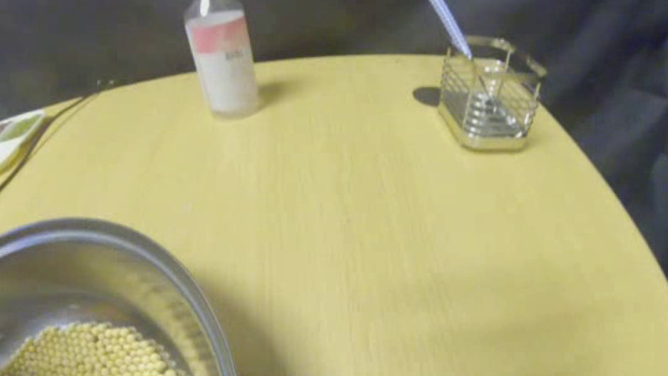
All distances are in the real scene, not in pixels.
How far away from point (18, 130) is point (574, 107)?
91.0 centimetres

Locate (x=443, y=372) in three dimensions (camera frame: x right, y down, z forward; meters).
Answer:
(0.065, 0.117, 0.201)

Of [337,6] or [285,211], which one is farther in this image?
[337,6]

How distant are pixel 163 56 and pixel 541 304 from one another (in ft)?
2.003

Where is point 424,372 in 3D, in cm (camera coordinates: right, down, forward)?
(5.4, 11.7, 20.2)

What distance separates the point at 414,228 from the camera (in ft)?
0.966

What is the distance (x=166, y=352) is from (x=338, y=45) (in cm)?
52.4

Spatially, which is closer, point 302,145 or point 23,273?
point 23,273

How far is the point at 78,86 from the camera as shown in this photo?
56.8 cm

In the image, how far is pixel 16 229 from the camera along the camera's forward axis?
0.669 feet

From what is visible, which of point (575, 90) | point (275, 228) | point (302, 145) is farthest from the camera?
point (575, 90)

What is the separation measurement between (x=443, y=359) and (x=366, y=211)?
14.2 cm

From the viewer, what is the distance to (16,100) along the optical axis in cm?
55.5

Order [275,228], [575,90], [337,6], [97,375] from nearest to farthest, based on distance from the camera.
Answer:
[97,375], [275,228], [337,6], [575,90]

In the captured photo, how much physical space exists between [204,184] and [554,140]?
36.4 centimetres

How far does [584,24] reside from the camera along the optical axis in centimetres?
50.2

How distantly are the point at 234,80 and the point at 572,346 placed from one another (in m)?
0.413

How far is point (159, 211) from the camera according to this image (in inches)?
12.72

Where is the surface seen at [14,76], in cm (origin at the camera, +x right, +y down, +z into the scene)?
(-54.7, -26.9, 52.0)

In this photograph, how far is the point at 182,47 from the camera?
556 mm

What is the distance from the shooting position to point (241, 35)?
0.395m

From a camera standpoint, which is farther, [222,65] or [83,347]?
[222,65]

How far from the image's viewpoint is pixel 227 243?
11.38 inches
